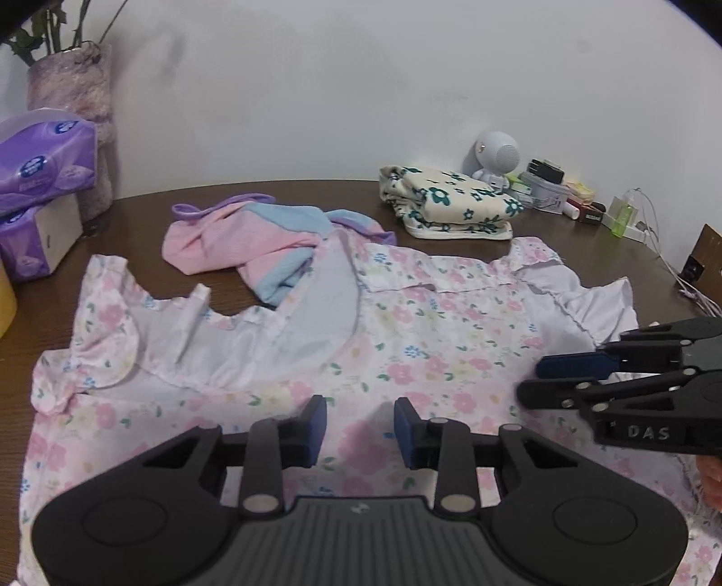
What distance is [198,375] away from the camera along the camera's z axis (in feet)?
0.556

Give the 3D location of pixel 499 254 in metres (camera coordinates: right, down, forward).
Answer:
(0.164, -0.086, 0.370)

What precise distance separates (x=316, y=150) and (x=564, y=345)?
44.6cm

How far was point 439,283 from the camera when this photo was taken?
0.908ft

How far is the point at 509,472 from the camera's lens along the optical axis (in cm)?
7.4

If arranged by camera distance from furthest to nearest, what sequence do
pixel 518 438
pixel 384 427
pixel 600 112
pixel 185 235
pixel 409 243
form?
pixel 600 112, pixel 409 243, pixel 185 235, pixel 384 427, pixel 518 438

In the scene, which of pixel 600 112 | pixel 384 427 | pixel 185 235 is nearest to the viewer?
pixel 384 427

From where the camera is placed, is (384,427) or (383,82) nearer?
(384,427)

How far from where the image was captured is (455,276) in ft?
0.948

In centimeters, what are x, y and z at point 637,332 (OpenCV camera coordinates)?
(18.5, 0.4, 16.8)

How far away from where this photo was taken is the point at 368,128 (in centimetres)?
47.5

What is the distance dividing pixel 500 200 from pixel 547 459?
0.381 m

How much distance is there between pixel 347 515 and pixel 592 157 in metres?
0.959

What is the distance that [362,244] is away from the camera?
26.4cm

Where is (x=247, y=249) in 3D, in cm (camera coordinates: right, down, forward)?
(-9.1, -6.2, 25.5)

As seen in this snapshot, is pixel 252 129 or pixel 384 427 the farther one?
pixel 252 129

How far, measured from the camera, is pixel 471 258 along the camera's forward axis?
12.42 inches

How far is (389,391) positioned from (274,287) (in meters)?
0.113

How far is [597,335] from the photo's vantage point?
0.835ft

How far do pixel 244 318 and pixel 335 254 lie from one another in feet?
0.283

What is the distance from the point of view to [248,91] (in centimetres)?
37.8

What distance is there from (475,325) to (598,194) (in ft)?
2.776

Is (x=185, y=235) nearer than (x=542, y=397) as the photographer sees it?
No
